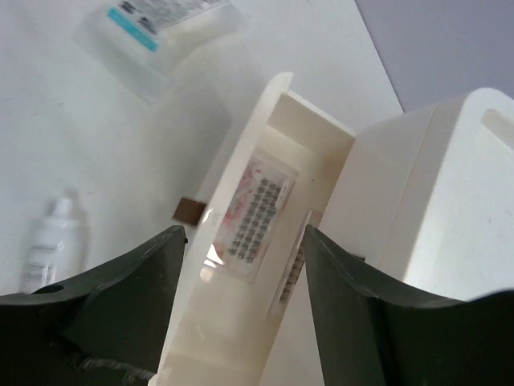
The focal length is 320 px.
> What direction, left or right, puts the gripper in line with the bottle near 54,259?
left
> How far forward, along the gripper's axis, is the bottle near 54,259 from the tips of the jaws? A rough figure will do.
6 centimeters
